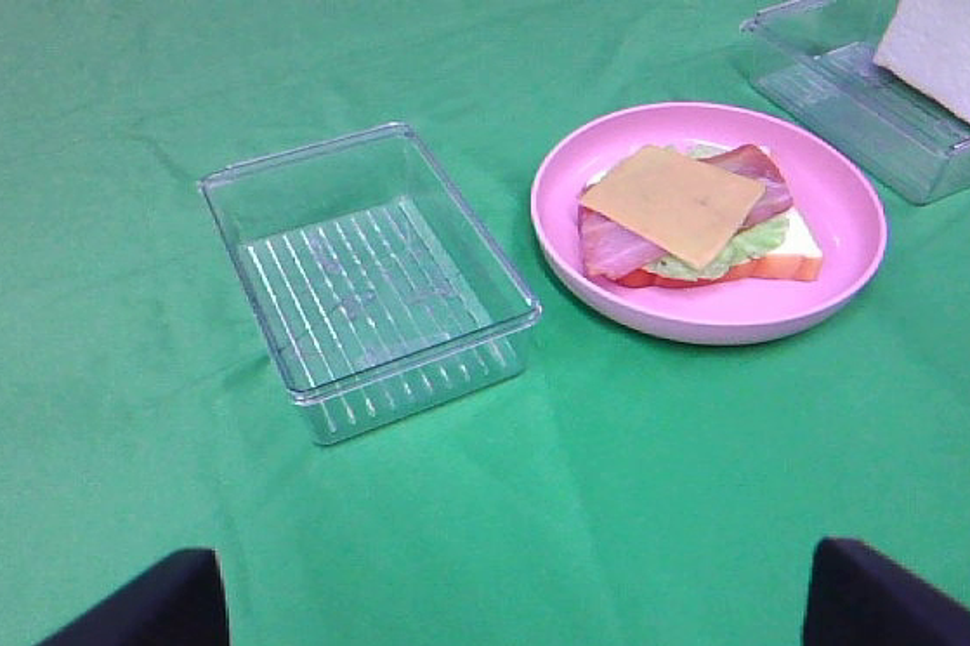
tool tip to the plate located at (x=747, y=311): 406 mm
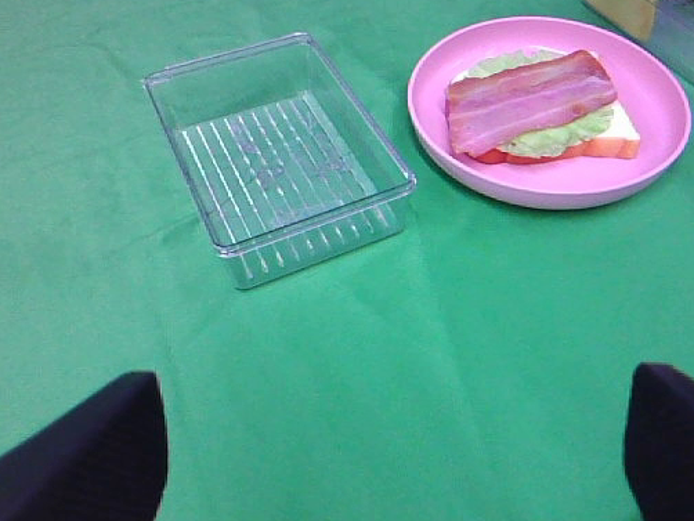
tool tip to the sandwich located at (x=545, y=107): 422 mm
